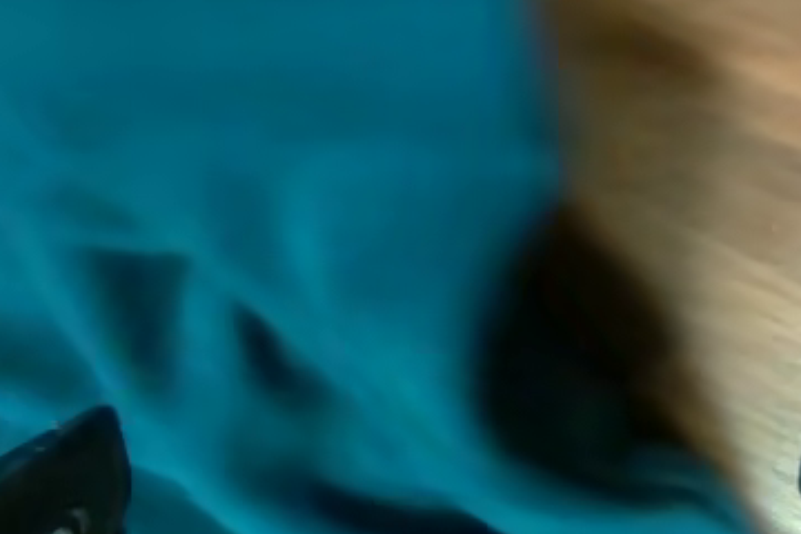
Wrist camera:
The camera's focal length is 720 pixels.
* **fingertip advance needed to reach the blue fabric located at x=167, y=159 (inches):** 2.4
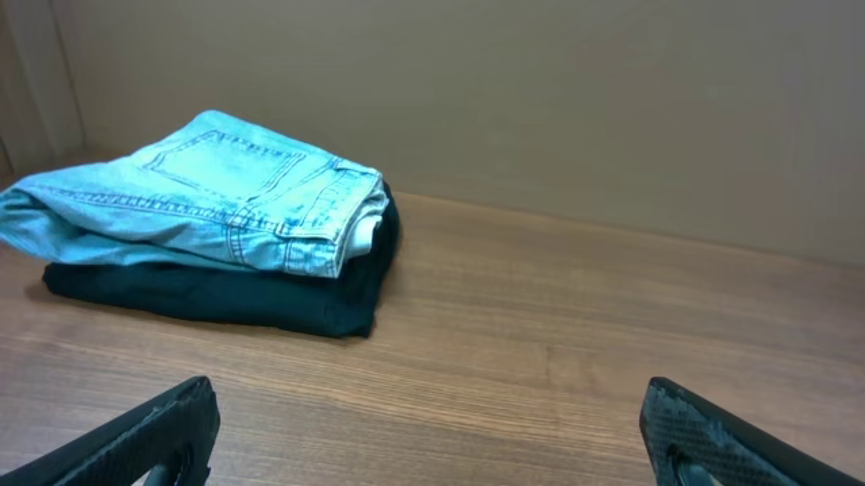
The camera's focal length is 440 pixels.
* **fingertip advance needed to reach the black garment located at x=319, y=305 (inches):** 8.6
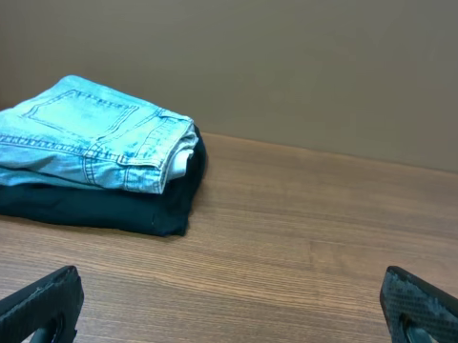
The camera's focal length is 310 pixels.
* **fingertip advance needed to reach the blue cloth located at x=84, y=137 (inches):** 11.1
